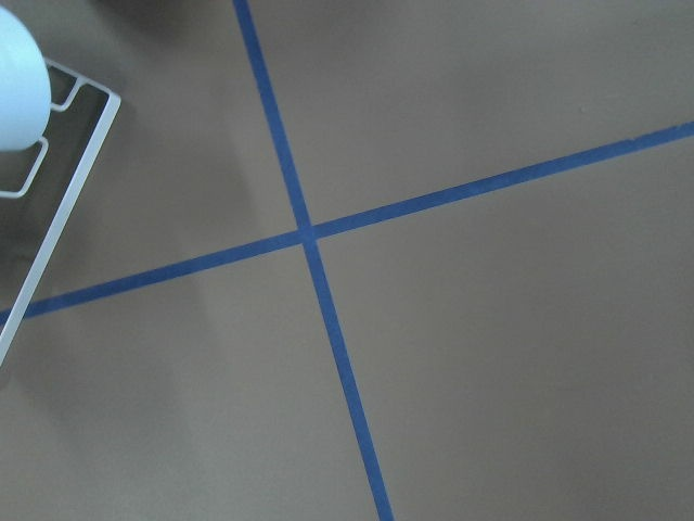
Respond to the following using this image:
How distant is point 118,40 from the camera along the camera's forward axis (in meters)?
0.346

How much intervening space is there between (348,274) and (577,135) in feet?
0.592

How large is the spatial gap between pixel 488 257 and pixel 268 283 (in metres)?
0.153

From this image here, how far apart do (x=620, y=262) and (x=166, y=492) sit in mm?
363

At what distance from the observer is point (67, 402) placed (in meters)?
0.364

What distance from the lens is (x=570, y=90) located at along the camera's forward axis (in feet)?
1.107

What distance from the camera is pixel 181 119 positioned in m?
0.346

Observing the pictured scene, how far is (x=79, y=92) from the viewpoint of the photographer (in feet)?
1.143

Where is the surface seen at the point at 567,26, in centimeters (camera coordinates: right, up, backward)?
(14.7, 15.8, -33.5)

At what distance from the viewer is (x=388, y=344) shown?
1.155 feet

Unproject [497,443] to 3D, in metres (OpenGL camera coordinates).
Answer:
(0.106, -0.128, -0.359)

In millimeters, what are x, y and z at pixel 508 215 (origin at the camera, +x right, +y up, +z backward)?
(110, 33, -344)

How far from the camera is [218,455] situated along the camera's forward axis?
367mm

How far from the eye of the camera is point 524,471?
1.189 ft

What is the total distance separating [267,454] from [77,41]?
0.319 m

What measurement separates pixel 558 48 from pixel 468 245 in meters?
0.144

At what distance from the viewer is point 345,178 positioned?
0.345 metres

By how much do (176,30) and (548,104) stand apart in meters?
0.257
